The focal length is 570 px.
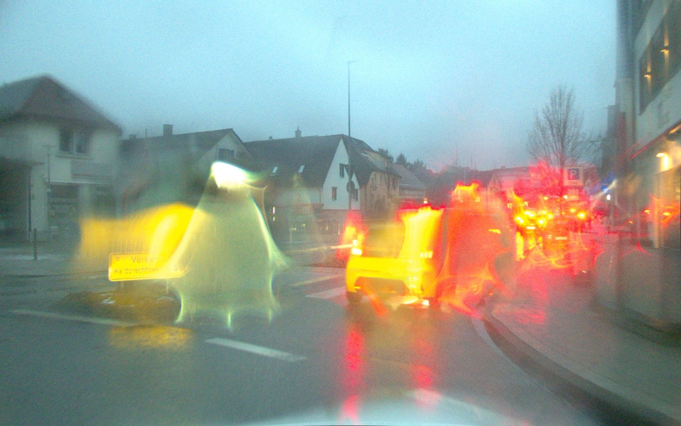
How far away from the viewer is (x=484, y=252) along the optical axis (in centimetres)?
2099

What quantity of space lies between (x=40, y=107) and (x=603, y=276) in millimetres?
31226

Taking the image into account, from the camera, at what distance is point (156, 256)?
32.5 ft

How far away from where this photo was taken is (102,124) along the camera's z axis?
34.2 metres

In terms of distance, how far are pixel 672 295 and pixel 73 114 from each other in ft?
110

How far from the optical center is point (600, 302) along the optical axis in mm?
8656

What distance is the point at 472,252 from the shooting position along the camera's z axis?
21106 mm

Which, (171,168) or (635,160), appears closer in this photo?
(635,160)

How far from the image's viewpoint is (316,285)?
41.9ft

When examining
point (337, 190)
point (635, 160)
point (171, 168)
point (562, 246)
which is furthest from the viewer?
point (337, 190)

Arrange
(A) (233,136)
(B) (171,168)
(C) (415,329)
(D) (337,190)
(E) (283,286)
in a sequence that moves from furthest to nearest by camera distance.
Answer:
(D) (337,190)
(A) (233,136)
(B) (171,168)
(E) (283,286)
(C) (415,329)

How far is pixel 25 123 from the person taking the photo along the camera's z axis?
99.6 ft

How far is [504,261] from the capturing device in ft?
68.5

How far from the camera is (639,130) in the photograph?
19.5 meters

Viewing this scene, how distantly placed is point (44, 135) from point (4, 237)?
5.61 m

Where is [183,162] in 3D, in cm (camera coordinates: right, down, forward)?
(-1224, -337, 4309)

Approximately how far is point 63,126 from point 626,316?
31943 millimetres

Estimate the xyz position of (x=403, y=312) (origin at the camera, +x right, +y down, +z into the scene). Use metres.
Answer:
(0.96, 1.62, 9.51)

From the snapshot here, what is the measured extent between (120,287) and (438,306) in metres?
5.42

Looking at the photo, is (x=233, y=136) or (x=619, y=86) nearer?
(x=619, y=86)

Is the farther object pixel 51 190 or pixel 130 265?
pixel 51 190

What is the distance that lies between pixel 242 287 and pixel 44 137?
24.9 meters

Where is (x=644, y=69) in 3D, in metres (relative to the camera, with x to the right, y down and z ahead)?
(9.93, -4.43, 19.03)
